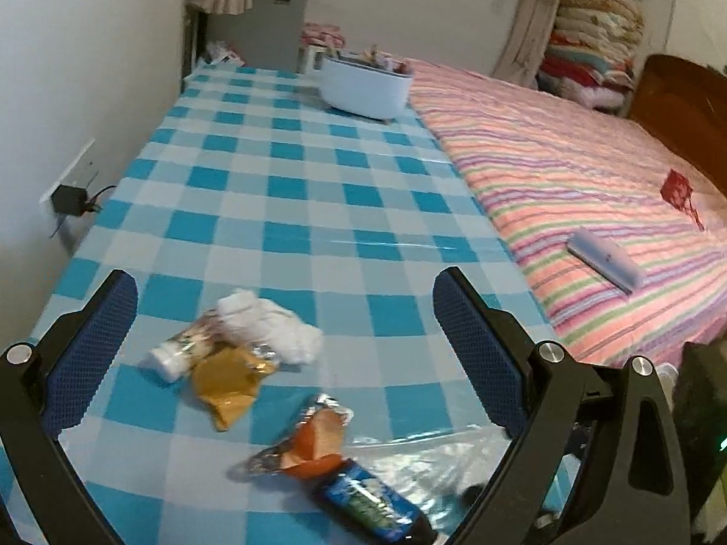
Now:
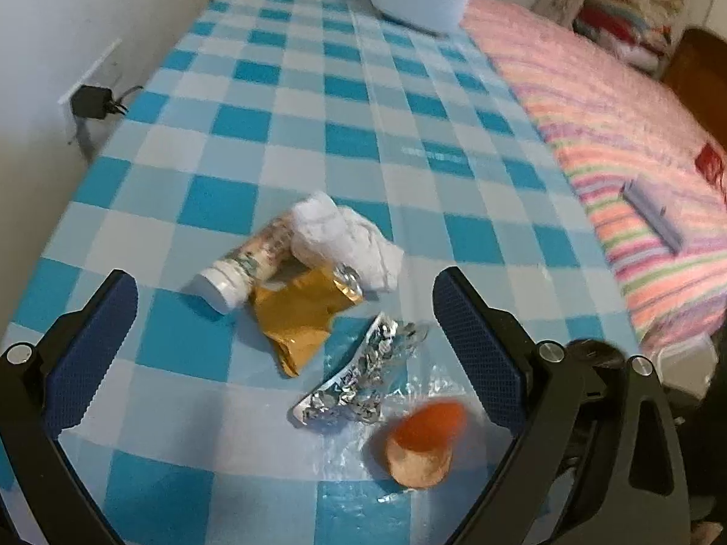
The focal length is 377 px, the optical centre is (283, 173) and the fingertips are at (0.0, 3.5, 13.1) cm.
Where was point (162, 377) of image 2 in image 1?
[123, 429]
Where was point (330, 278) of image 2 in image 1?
[250, 356]
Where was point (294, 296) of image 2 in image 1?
[224, 369]
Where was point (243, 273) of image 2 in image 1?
[183, 352]
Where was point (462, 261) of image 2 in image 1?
[382, 334]
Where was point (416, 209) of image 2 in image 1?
[340, 294]
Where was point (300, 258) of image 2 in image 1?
[228, 340]
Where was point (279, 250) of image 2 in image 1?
[212, 334]
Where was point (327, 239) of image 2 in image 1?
[246, 325]
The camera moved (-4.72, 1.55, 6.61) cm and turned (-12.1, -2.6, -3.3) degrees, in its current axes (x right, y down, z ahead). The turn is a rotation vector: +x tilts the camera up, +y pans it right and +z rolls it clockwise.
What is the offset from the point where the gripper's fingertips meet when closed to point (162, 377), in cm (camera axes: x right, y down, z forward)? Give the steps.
Match in image 1: (123, 429)
Lens distortion: too large to triangulate
Depth ≈ 18.9 cm
Right of the camera ≈ -7.1 cm
Down from the camera ≈ 12.0 cm
From the fingertips = (right, down, depth) - fingertips = (-7.1, 12.0, 18.9) - (0.0, 3.5, 13.1) = (-7.1, 8.5, 5.8) cm
Would the fingertips close on that exact spot? no
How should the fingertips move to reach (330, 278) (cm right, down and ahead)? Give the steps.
Match in image 1: (250, 356)
Lens distortion: too large to triangulate
Depth ≈ 19.7 cm
Right of the camera ≈ 2.6 cm
Down from the camera ≈ 5.7 cm
From the fingertips = (right, down, depth) - fingertips = (2.6, 5.7, 19.7) - (0.0, 3.5, 13.1) = (2.6, 2.2, 6.6) cm
Would the fingertips close on that exact spot? no
